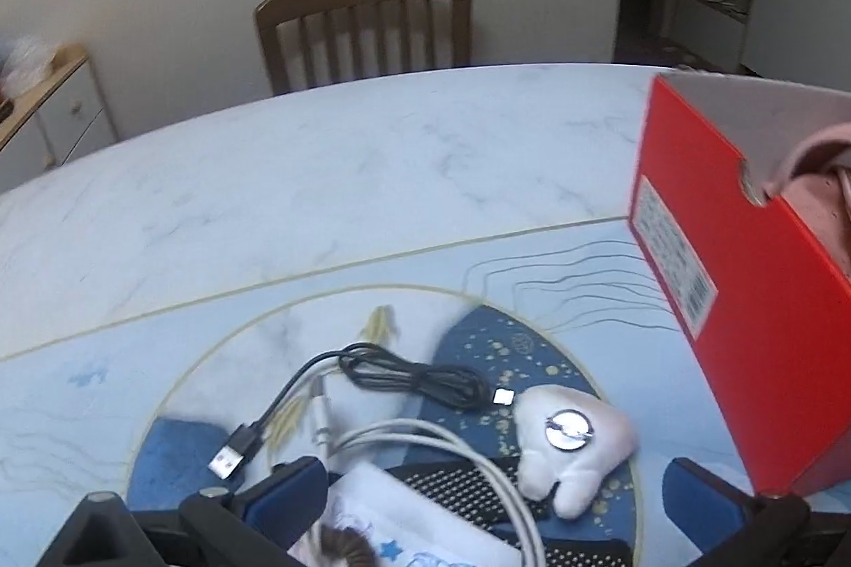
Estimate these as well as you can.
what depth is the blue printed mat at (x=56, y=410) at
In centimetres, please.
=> Approx. 23.4 centimetres
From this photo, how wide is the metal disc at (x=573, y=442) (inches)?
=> Approx. 0.7 inches
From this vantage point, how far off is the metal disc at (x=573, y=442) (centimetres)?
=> Approx. 20.7 centimetres
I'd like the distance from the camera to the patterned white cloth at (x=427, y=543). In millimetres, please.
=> Approx. 197 millimetres
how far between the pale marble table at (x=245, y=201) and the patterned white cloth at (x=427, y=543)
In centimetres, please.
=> Approx. 29.9 centimetres
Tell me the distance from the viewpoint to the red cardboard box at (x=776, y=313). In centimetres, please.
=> Approx. 18.9 centimetres
